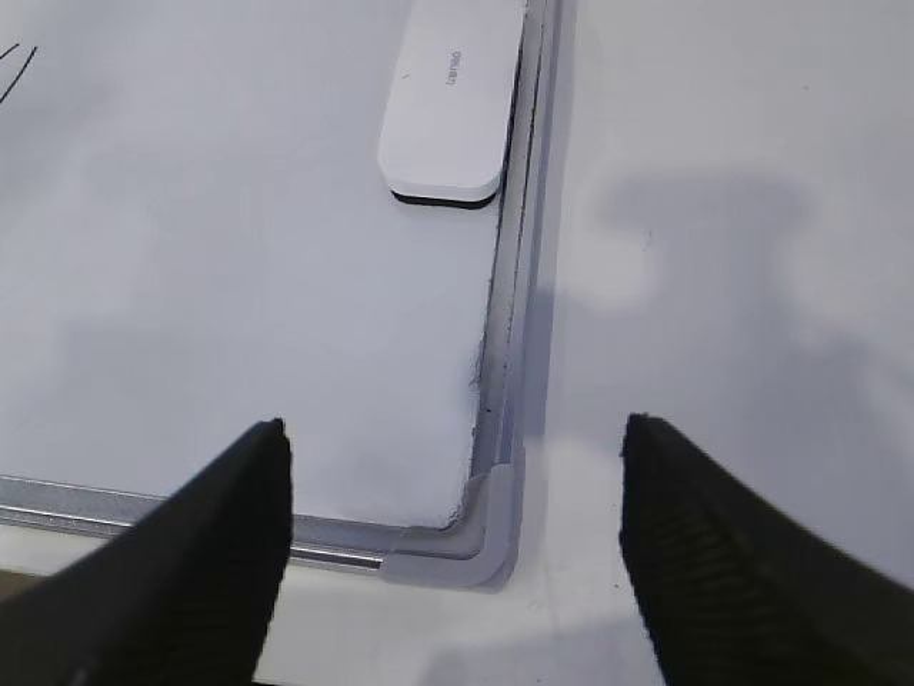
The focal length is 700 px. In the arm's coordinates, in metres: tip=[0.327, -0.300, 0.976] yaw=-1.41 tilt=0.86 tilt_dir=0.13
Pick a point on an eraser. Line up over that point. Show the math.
Eraser: at (449, 95)
Where the gripper would land: (434, 560)
Offset right in the picture: about 0.009 m
Offset up in the picture: about 0.216 m
Picture right, in the arm's axes = (cos(yaw), sin(yaw)) = (cos(-1.41), sin(-1.41)) = (0.160, -0.987)
Picture up, in the arm's axes = (-sin(yaw), cos(yaw)) = (0.987, 0.160)
Move = offset right * picture right + offset up * picture up = 0.009 * (0.160, -0.987) + 0.216 * (0.987, 0.160) = (0.215, 0.026) m
Goal = tip + move = (0.327, -0.300) + (0.215, 0.026) = (0.542, -0.274) m
Distance to move = sqrt(0.215^2 + 0.026^2) = 0.217 m
Lined up to begin with (within 0.02 m)? 0.217 >= 0.02, so no
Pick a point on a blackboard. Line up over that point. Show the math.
Blackboard: at (494, 429)
Where the gripper would land: (434, 560)
Offset right in the picture: about 0.026 m
Offset up in the picture: about 0.052 m
Picture right, in the arm's axes = (cos(yaw), sin(yaw)) = (cos(-1.41), sin(-1.41)) = (0.160, -0.987)
Picture up, in the arm's axes = (-sin(yaw), cos(yaw)) = (0.987, 0.160)
Move = offset right * picture right + offset up * picture up = 0.026 * (0.160, -0.987) + 0.052 * (0.987, 0.160) = (0.055, -0.017) m
Goal = tip + move = (0.327, -0.300) + (0.055, -0.017) = (0.382, -0.317) m
Distance to move = sqrt(0.055^2 + (-0.017)^2) = 0.058 m
Lined up to begin with (within 0.02 m)? 0.058 >= 0.02, so no
